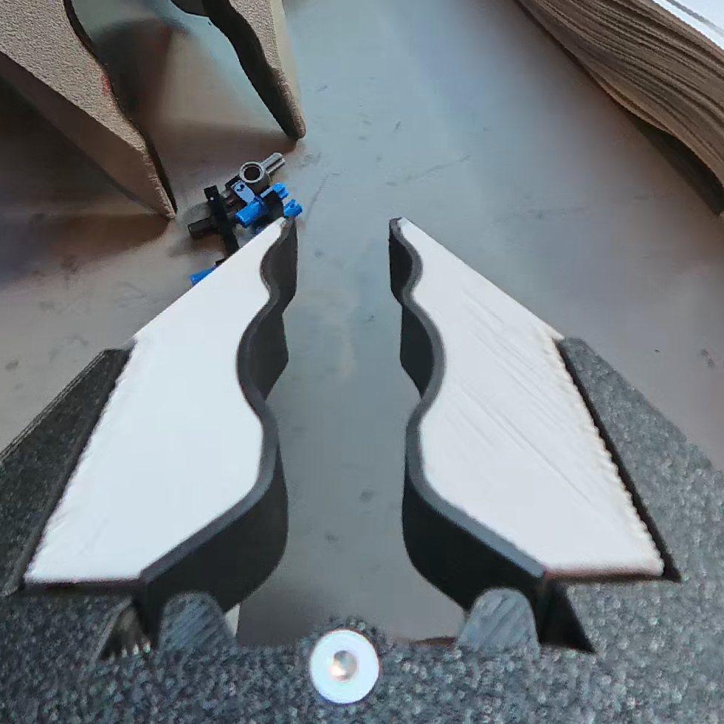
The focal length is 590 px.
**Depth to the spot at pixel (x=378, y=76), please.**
0.195 metres

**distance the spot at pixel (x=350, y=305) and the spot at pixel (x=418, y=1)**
0.123 metres

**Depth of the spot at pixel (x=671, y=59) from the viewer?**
0.170 metres

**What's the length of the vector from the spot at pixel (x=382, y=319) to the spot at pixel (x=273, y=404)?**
0.040 metres

